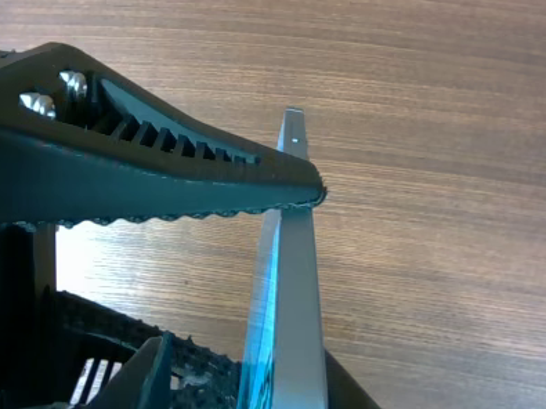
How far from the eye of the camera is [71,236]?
0.39 meters

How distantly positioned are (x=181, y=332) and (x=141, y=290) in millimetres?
50

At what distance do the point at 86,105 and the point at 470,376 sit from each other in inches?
14.55

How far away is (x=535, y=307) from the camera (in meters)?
0.39

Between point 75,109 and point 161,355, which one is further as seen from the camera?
point 75,109

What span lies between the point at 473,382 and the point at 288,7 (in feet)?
1.31

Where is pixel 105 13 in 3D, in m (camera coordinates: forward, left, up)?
(0.474, 0.184, 0.211)

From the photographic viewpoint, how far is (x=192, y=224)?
15.79 inches

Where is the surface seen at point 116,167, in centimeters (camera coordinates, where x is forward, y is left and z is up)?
(8.3, 3.0, 0.7)

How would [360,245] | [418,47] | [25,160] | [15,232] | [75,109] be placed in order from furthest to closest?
1. [418,47]
2. [360,245]
3. [15,232]
4. [75,109]
5. [25,160]

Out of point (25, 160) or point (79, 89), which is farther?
point (79, 89)

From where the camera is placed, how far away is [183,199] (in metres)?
0.09

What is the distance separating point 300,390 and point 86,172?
5.3 centimetres

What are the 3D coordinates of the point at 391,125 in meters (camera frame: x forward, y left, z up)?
(0.444, -0.114, 0.077)

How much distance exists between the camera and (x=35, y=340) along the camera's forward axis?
139 millimetres

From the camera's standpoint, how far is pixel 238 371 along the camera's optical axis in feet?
0.49

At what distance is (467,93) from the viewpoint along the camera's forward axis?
0.46 metres

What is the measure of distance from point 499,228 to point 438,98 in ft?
0.45

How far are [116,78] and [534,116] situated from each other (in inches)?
17.86

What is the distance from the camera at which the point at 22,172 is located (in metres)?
0.07

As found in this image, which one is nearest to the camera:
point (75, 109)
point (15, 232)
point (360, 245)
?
point (75, 109)

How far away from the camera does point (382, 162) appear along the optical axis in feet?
1.41

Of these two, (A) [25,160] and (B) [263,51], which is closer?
(A) [25,160]
